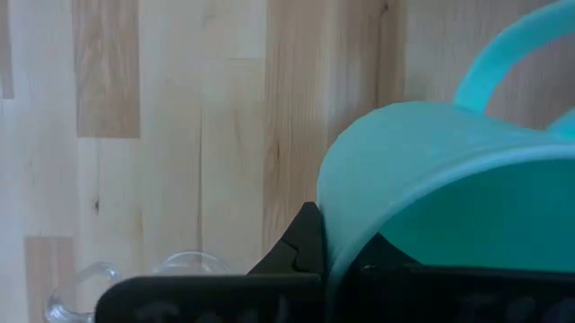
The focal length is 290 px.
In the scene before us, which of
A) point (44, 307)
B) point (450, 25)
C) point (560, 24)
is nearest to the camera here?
point (560, 24)

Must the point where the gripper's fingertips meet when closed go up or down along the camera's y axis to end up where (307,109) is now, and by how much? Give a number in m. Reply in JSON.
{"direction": "up", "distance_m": 0.055}

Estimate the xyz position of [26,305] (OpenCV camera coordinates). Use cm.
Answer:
(-19.8, 10.8, 21.9)

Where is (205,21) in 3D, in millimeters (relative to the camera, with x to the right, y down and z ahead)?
(-56, -96, 196)

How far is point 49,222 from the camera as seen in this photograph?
0.696 ft

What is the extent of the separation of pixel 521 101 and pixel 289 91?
0.511ft

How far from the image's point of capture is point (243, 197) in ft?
0.68

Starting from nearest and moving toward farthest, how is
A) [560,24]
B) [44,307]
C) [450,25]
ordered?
[560,24], [450,25], [44,307]

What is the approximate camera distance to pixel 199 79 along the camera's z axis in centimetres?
19.9

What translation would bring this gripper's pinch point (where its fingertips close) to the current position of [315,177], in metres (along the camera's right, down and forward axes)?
(0.008, -0.009, 0.094)

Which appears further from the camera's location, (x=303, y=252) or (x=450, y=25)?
(x=450, y=25)

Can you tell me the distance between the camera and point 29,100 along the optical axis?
0.671 feet

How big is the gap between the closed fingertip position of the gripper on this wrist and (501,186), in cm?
7.6

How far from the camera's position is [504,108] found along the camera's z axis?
0.640 feet

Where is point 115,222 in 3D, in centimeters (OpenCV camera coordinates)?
(-12.6, 4.4, 21.0)

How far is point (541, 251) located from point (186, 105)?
20.3 centimetres

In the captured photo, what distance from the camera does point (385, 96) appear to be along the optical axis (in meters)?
0.20

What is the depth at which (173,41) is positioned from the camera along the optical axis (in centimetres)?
19.8

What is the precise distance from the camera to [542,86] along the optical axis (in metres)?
0.19

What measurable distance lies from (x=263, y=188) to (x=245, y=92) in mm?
67

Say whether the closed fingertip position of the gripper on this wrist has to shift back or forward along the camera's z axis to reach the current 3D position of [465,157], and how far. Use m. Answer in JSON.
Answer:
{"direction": "back", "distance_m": 0.047}

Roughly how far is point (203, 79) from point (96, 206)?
0.12 m

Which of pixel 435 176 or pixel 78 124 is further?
pixel 78 124

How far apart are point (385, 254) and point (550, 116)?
0.21 meters

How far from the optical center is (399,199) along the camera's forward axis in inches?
2.46

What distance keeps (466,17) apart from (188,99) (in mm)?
193

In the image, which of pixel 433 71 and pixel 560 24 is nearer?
pixel 560 24
